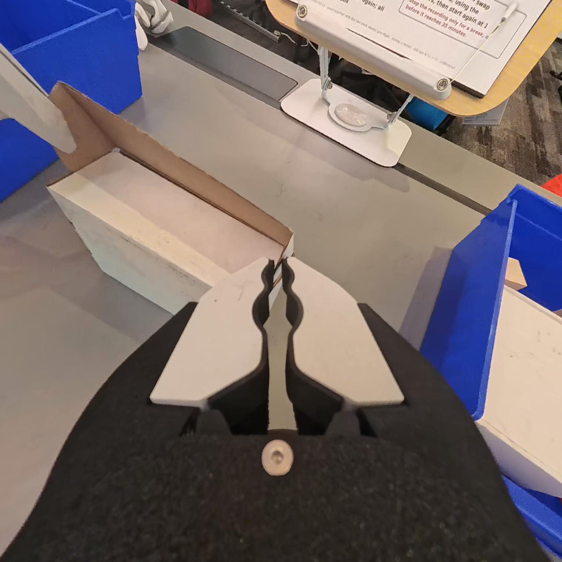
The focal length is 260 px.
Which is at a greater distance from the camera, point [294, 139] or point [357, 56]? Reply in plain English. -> Between point [294, 139] and point [357, 56], the one lying at greater depth is point [294, 139].
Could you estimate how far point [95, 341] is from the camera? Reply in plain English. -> Point [95, 341] appears at a camera distance of 21.7cm.
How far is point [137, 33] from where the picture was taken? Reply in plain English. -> Point [137, 33] sits 42.0cm from the camera.
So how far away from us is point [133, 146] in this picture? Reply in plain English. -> From where the picture was taken, point [133, 146] is about 16.6cm away.
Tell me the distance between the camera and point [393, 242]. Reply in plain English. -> The distance from the camera to point [393, 242] comes out to 35.0cm.
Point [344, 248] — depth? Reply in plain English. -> From the lens, point [344, 248] is about 32.7cm away.
